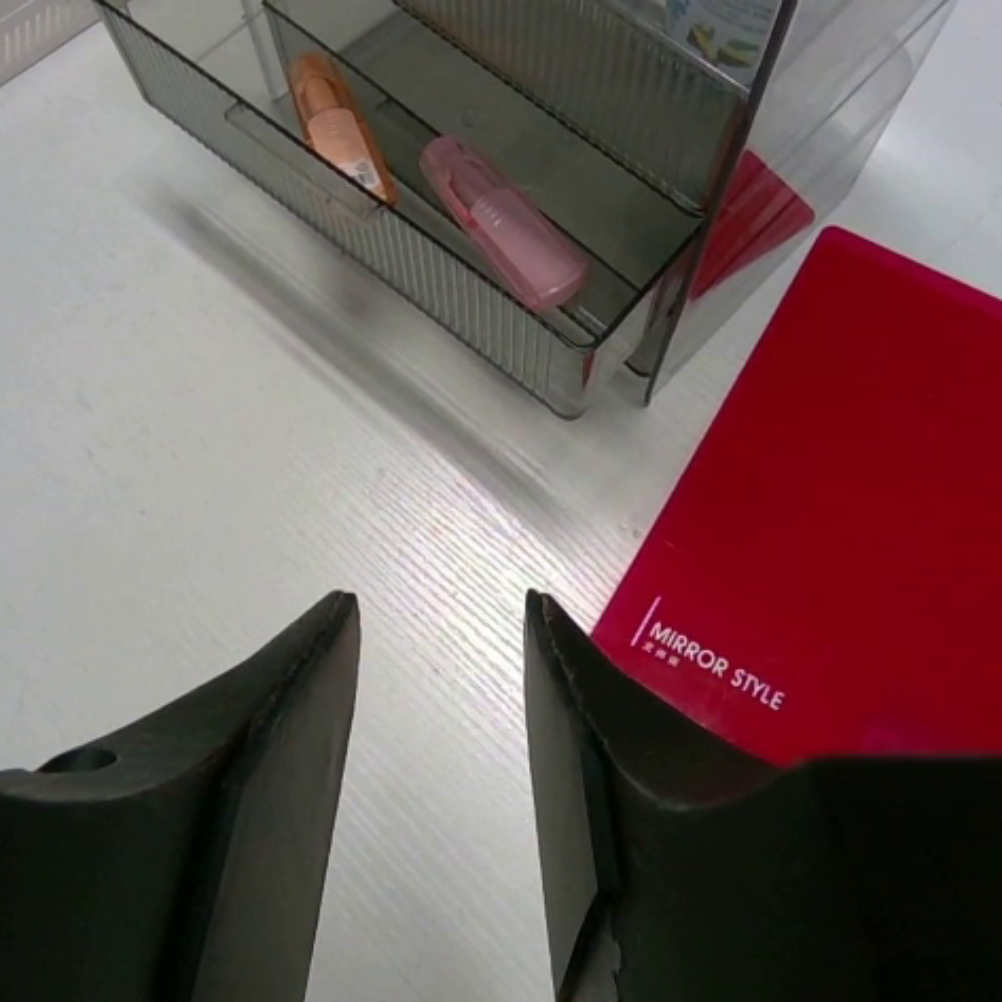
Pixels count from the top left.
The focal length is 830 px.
To tow the orange marker located at x=340, y=136 over to the red notebook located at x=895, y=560, which way should the robot drag it, right or left?
=> Right.
Suppose the image is cut in two down the middle and only the right piece is saved. Is the red notebook in the saved piece?
=> Yes.
Which of the orange marker located at x=340, y=136 or the pink marker located at x=532, y=255 would a right-to-left scan of the image pass over first?
=> The pink marker.
If the picture were flipped upside down, would the orange marker located at x=340, y=136 be below the red notebook?
=> Yes.
